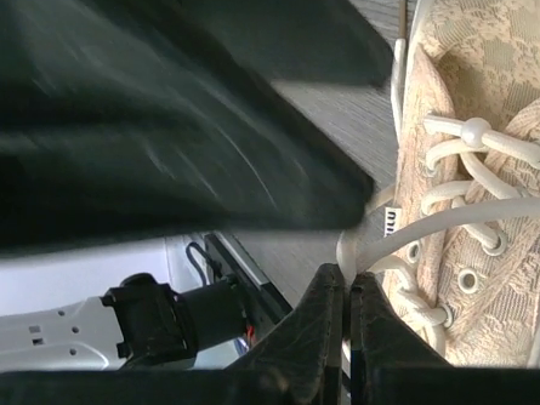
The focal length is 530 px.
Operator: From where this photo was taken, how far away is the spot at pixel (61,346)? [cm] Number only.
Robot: 44.9
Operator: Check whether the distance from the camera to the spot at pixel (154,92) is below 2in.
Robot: no
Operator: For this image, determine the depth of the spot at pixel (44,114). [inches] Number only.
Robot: 4.0
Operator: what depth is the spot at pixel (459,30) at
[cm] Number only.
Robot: 16.8
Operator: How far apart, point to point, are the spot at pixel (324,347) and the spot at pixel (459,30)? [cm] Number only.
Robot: 12.8
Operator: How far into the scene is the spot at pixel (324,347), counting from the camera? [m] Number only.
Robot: 0.085
